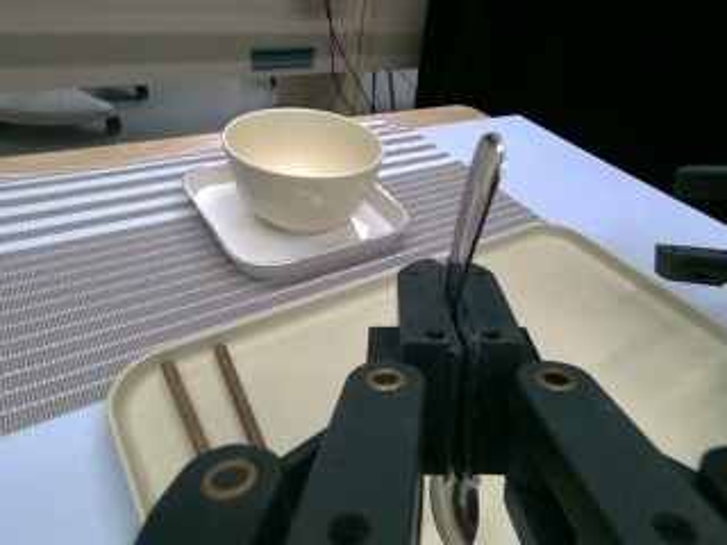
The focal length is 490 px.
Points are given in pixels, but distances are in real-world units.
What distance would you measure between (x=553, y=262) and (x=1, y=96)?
6.367 feet

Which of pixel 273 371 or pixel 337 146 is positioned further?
pixel 337 146

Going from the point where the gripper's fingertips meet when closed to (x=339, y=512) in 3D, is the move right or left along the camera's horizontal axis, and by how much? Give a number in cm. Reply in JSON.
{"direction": "left", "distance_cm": 1.9}

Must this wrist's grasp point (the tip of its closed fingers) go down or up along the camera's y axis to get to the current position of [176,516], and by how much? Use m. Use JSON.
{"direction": "down", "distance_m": 0.018}

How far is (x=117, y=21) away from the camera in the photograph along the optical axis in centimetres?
126.0

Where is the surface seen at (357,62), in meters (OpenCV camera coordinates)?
(-0.017, -0.712, 1.669)

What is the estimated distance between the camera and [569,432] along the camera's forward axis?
60mm

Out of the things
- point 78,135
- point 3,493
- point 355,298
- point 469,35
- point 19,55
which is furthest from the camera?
point 78,135

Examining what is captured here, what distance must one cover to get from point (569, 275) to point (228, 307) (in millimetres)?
263

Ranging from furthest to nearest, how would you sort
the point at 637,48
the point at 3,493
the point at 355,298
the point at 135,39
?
1. the point at 135,39
2. the point at 637,48
3. the point at 355,298
4. the point at 3,493

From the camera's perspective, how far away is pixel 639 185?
21.60 inches

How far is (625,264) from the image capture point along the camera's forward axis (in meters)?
0.392

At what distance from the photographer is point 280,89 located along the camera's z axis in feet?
7.194

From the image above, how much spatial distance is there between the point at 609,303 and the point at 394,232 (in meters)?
0.176

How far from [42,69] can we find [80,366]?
128.4 cm

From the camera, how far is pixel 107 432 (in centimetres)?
24.8

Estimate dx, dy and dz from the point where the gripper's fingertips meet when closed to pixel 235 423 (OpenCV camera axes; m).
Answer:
(-0.082, 0.070, 0.144)

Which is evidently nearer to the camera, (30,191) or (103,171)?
(30,191)

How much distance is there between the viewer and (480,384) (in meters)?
0.081

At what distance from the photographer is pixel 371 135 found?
0.402m

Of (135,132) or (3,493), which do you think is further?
(135,132)

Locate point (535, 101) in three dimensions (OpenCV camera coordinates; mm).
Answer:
(514, -514, 1443)

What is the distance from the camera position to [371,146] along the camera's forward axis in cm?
40.2

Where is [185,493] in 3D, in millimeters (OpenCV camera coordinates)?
(-20, 24, 55)

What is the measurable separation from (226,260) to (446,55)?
1.370 metres

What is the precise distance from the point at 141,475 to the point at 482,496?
16.0 centimetres

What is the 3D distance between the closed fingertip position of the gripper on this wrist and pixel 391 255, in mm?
276
